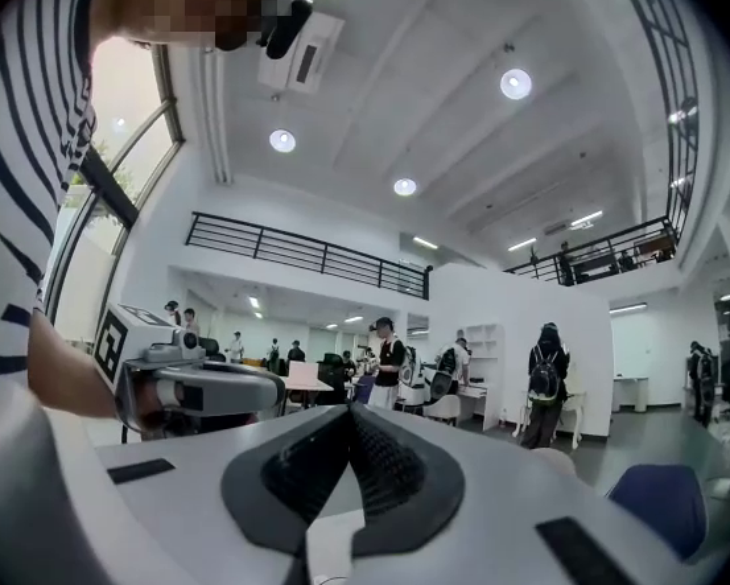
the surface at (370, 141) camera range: 4.26 metres
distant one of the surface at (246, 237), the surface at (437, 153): the surface at (437, 153)
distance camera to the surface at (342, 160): 4.83 metres
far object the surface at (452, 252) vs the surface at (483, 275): the surface at (452, 252)
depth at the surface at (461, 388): 3.17 metres
